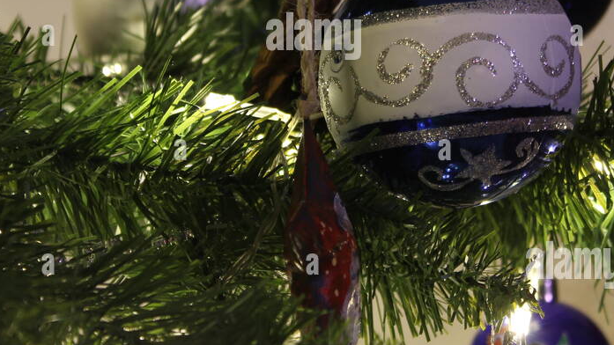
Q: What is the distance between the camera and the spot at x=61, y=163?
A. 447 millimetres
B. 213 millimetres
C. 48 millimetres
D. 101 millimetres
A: A.
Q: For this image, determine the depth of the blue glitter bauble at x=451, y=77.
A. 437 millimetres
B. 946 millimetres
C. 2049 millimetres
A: A.
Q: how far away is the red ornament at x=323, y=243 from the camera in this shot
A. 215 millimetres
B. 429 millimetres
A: B.
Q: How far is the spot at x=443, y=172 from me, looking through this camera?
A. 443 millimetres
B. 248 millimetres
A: A.
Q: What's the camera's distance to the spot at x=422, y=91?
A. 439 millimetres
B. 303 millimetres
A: A.
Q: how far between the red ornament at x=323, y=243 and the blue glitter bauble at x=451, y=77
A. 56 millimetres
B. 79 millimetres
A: A.
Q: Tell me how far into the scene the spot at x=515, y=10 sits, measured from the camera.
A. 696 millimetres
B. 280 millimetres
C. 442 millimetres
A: C.
